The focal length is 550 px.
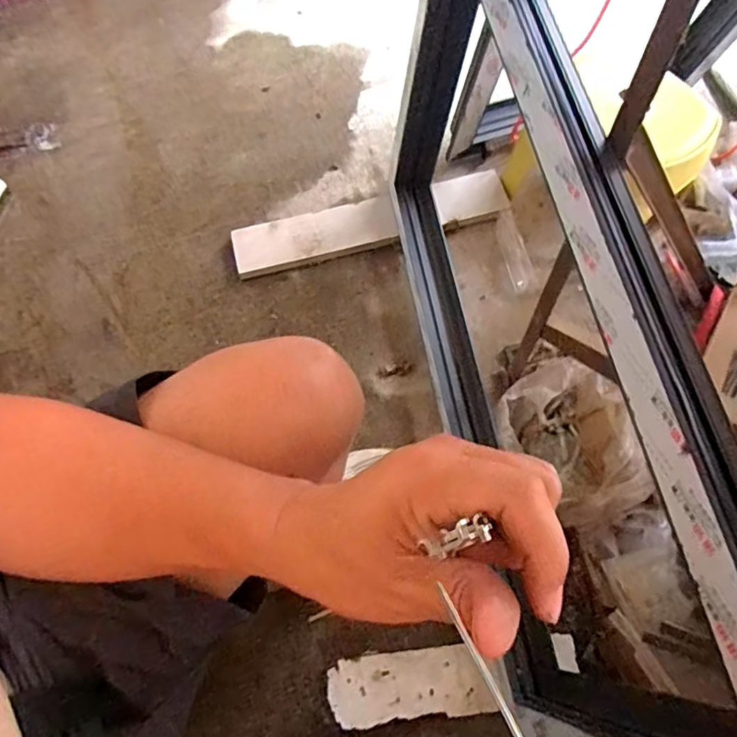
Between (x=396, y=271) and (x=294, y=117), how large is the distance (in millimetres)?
466

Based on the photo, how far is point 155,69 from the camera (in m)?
1.27

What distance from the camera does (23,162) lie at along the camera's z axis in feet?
3.91

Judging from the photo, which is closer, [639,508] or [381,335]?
[639,508]

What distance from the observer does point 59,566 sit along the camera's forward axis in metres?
0.34

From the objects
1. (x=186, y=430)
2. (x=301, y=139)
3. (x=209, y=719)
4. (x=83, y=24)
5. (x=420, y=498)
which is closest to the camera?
(x=420, y=498)

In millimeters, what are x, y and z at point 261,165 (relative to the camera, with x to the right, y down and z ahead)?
(-223, -426, 1169)

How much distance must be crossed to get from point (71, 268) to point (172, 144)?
33.5cm

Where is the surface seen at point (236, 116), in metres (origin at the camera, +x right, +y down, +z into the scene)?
(-0.283, -0.548, 1.212)

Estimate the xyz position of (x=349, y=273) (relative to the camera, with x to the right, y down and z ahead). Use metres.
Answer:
(-0.034, -0.178, 1.036)

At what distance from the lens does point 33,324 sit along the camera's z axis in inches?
41.49

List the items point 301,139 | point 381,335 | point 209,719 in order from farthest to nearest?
point 301,139, point 381,335, point 209,719

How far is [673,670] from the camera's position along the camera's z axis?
0.56 metres

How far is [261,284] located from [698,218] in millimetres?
824

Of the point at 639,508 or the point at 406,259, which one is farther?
the point at 406,259

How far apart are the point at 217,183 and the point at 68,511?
95.8 centimetres

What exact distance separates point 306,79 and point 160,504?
1175mm

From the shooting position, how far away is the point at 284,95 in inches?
48.49

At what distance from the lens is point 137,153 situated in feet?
3.88

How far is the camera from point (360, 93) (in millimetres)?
1215

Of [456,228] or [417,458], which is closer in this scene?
[417,458]

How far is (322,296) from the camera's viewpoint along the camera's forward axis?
3.371 feet

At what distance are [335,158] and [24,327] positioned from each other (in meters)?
0.68
